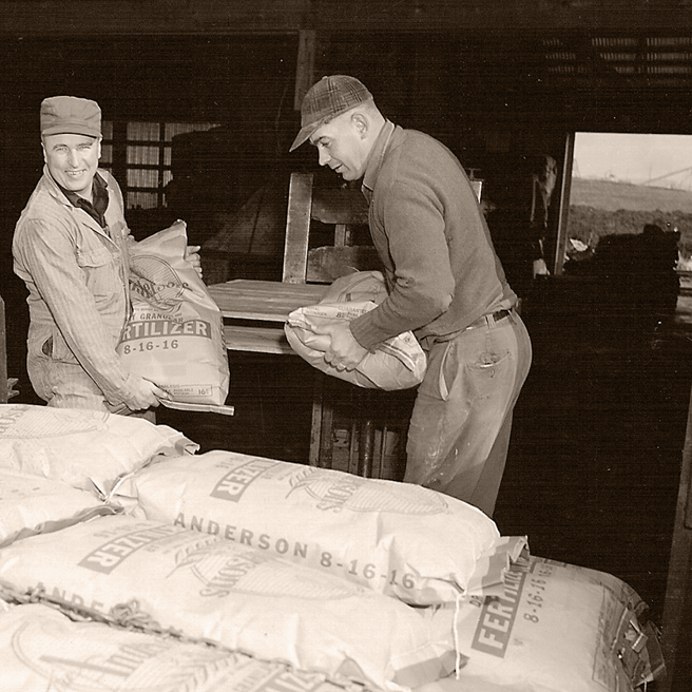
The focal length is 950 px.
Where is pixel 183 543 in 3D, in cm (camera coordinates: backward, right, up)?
(-224, -39, -47)

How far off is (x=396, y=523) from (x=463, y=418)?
1.22m

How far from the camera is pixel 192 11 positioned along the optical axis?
6132mm

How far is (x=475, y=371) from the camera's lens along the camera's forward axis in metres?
3.45

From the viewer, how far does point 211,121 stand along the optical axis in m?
9.16

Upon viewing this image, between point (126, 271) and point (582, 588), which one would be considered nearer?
point (582, 588)

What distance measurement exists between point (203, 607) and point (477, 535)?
732mm

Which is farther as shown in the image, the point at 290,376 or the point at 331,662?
the point at 290,376

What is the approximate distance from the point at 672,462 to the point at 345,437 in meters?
2.40

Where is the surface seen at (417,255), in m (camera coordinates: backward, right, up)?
(-3.13, 0.24, 0.30)

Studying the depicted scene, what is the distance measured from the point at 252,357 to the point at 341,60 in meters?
2.55

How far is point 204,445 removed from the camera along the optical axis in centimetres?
633

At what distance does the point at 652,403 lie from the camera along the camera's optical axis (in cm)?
721

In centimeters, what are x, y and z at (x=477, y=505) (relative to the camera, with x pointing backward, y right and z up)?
(-359, 50, -61)

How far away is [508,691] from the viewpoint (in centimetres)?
209

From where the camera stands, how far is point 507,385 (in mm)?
3495

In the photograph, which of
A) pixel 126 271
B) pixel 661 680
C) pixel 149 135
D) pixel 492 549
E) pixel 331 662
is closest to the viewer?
pixel 331 662

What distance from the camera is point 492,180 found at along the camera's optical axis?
28.2ft

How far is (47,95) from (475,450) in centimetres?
721

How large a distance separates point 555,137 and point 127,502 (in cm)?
688

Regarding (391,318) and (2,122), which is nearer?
(391,318)

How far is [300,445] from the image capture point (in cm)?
645

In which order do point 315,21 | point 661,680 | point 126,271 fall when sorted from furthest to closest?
point 315,21 → point 126,271 → point 661,680
